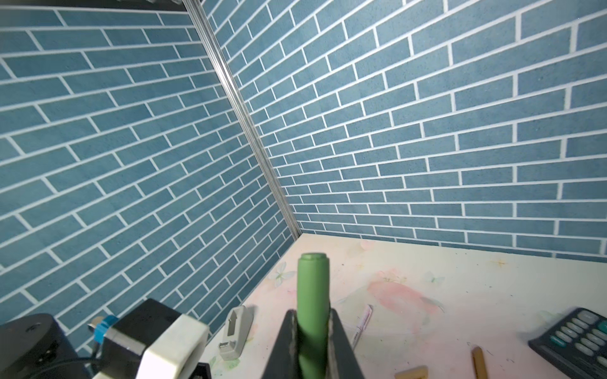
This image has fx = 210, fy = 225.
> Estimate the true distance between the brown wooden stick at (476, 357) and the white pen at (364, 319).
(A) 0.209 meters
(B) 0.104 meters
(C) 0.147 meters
A
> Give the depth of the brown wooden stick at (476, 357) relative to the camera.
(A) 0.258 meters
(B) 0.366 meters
B
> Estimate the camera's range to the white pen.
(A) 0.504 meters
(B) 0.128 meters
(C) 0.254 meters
A
